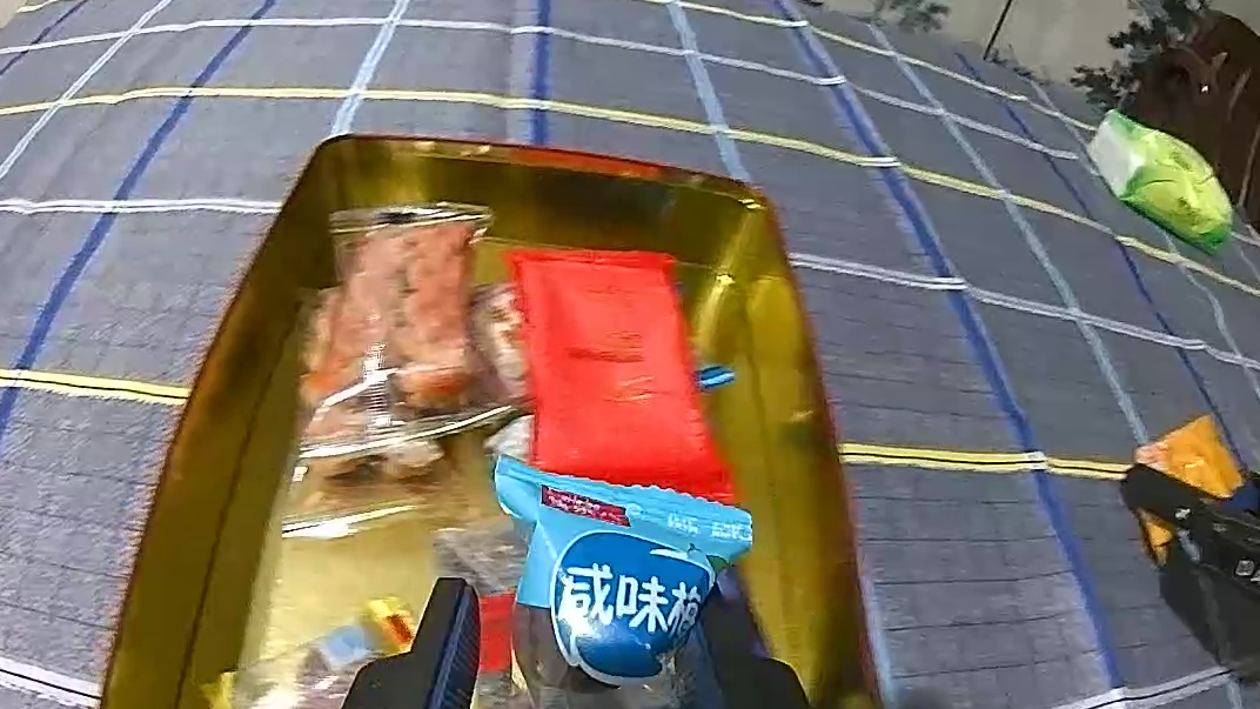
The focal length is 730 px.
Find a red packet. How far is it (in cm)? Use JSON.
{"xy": [620, 359], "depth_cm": 21.5}
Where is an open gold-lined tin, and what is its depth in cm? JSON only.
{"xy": [537, 159], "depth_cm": 26.1}
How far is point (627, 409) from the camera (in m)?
0.203
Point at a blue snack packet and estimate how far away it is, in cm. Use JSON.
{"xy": [631, 582], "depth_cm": 10.4}
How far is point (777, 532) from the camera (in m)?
0.226
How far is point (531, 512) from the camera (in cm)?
11.6
